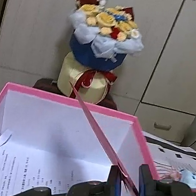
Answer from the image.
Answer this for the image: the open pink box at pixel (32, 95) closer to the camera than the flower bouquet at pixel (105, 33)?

yes

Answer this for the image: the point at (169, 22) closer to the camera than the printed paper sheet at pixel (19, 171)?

no

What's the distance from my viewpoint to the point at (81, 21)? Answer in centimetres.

73.5 cm

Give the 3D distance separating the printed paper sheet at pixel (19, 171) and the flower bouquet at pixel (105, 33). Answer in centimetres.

52.0 cm

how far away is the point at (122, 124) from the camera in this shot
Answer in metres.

0.378 m

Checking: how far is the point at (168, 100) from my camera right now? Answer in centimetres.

119.7 cm

